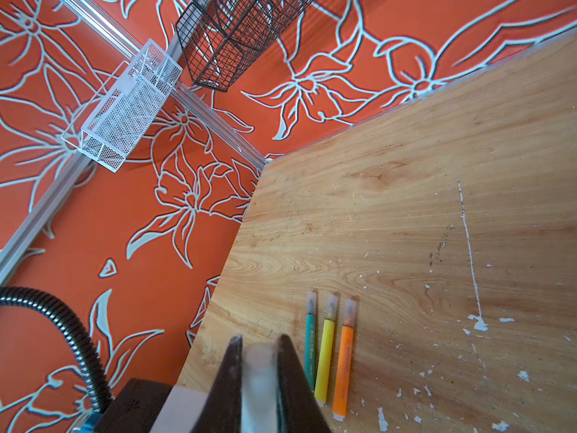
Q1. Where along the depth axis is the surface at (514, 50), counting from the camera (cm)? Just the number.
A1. 41.0

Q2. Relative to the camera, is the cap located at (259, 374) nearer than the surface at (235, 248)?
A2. yes

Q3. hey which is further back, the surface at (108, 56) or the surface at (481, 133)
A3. surface at (108, 56)

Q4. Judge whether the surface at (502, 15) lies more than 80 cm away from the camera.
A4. no

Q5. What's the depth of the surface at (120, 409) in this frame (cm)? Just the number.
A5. 10.6

